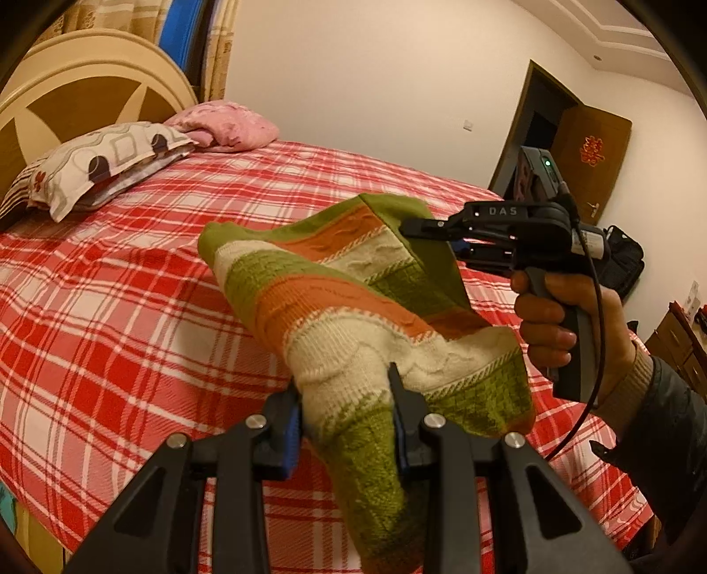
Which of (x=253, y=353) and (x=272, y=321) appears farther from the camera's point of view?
(x=253, y=353)

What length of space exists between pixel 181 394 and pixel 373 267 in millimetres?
194

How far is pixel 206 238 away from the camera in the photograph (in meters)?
0.214

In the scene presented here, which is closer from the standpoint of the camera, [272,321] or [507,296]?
[272,321]

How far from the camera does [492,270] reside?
0.238 metres

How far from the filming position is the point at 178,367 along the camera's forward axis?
20.6cm

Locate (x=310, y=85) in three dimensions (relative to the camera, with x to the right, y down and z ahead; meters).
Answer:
(-0.254, -1.592, 1.529)

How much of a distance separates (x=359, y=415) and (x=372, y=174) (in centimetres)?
97.7

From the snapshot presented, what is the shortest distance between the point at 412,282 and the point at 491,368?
0.098 metres

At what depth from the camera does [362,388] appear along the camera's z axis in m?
0.090

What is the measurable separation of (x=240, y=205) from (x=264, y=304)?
43.2cm

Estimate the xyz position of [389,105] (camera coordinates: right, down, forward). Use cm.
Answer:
(35.1, -154.7, 171.6)

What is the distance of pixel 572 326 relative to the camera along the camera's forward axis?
149 millimetres

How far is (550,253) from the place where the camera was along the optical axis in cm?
15.5

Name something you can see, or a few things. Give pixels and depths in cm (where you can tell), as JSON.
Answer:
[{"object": "patterned pillow", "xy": [102, 164]}, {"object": "small knitted sweater", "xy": [336, 287], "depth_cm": 13.9}, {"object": "pink pillow", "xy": [226, 126], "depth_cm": 79.9}, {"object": "door", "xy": [588, 159]}, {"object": "round headboard", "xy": [58, 93]}]

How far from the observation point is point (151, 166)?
21.21 inches

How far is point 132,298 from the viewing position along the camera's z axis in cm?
24.3

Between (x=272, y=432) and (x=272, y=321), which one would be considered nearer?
(x=272, y=432)
